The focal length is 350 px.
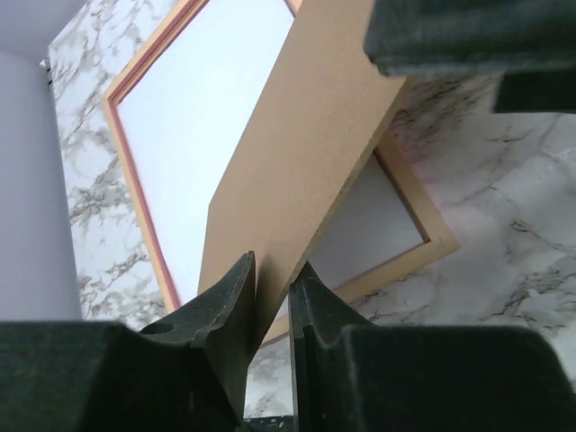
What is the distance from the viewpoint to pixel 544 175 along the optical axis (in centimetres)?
26.4

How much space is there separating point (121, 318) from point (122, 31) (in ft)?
1.47

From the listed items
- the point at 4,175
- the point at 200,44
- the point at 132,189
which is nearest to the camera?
the point at 200,44

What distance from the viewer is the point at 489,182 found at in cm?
28.3

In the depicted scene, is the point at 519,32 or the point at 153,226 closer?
the point at 519,32

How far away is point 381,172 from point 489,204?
0.310ft

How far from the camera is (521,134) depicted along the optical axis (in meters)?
0.27

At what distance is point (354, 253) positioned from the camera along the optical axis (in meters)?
0.34

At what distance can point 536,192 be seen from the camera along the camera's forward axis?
0.27m

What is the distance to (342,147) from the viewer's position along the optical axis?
4.56 inches

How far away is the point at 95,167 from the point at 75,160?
68mm

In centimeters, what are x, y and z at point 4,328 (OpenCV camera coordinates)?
(-2.7, 1.0, 3.3)

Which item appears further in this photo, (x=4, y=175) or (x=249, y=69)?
(x=4, y=175)

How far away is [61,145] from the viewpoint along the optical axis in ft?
2.10

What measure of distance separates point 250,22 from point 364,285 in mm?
335

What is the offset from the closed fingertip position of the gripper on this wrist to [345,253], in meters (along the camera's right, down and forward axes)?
(0.060, 0.013, 0.195)

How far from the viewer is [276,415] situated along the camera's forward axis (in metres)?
0.38

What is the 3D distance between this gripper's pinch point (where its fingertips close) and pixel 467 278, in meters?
0.21

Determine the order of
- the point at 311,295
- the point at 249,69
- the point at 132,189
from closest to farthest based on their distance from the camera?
the point at 311,295, the point at 249,69, the point at 132,189

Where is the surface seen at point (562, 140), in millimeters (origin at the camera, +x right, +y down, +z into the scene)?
(203, -59, 260)

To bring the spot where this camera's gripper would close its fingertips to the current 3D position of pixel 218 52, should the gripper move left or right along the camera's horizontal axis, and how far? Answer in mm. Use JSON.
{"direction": "left", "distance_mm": 85}

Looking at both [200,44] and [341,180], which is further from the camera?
[200,44]

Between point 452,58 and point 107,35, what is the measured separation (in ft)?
2.23

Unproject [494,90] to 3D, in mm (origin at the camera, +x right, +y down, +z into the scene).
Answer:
(166, -106, 284)

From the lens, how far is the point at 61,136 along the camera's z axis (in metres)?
0.64

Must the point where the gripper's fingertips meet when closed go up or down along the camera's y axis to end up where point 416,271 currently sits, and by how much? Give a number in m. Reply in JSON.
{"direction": "down", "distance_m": 0.026}

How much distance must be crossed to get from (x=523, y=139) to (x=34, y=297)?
70.4 centimetres
